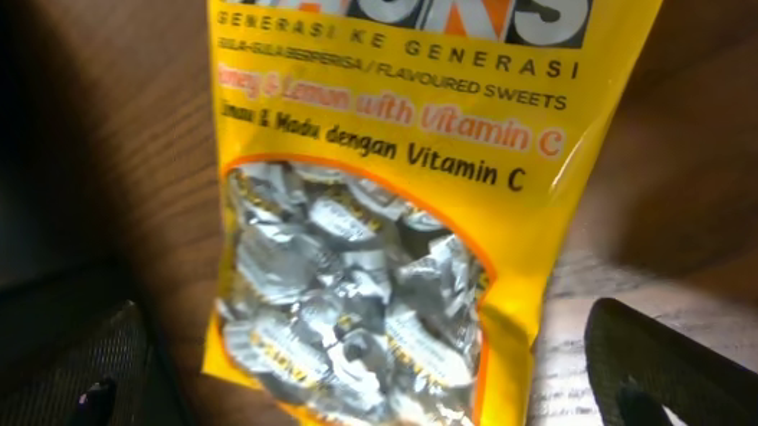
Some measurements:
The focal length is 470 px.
(1) Is the fingertip distance to the yellow packet located at (404, 154) shorter than 8 centimeters?
Solution: yes
